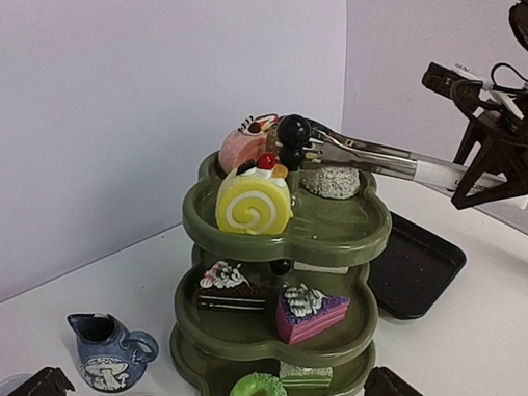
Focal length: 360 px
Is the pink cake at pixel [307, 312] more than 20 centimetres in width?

no

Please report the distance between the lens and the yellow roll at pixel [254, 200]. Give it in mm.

264 millimetres

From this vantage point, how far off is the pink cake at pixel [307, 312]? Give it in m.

0.31 metres

